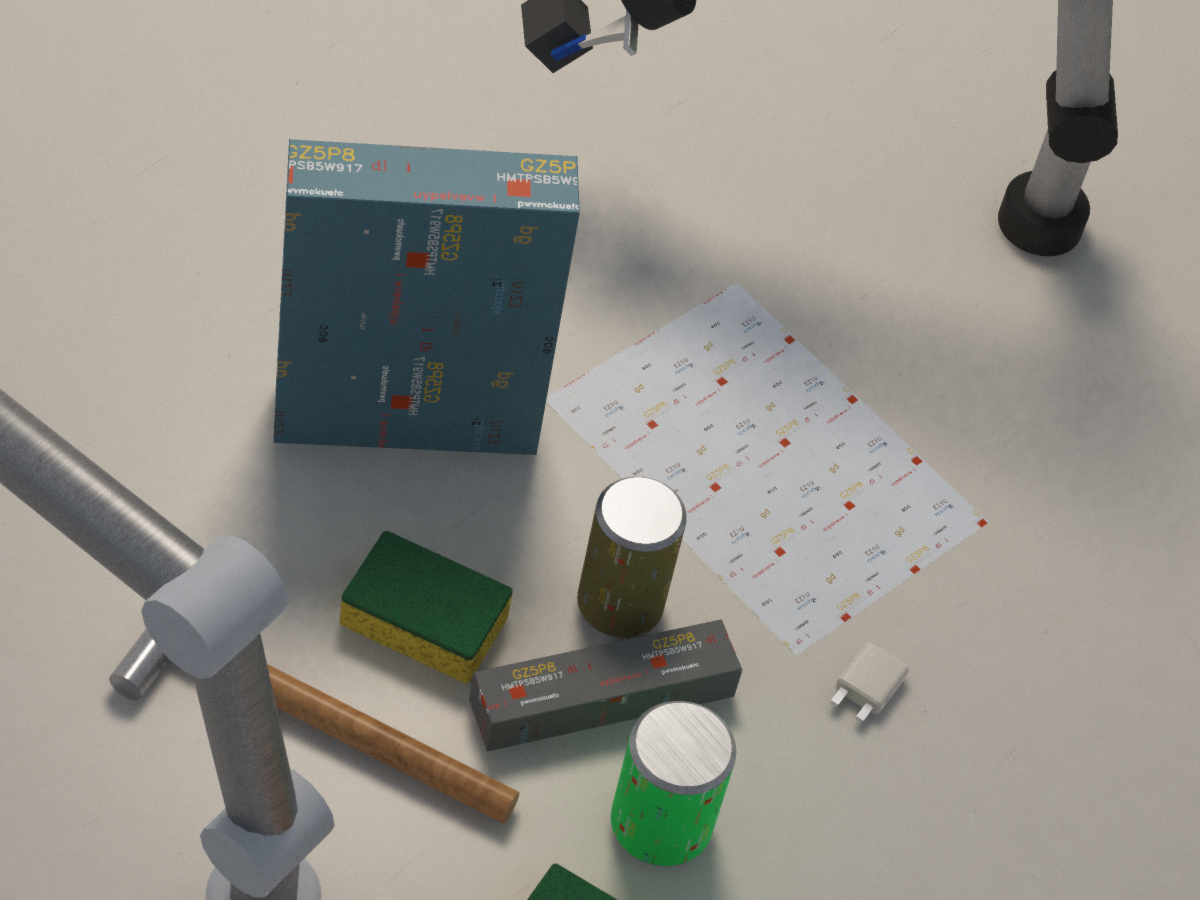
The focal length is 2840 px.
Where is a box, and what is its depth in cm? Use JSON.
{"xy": [603, 684], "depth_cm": 204.4}
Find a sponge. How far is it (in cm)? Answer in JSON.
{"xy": [425, 606], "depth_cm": 206.6}
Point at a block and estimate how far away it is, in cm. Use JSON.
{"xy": [554, 28], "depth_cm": 223.2}
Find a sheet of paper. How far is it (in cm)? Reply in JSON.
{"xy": [769, 465], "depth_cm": 223.1}
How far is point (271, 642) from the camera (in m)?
2.077
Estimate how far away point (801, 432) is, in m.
2.255
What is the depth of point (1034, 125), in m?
2.493
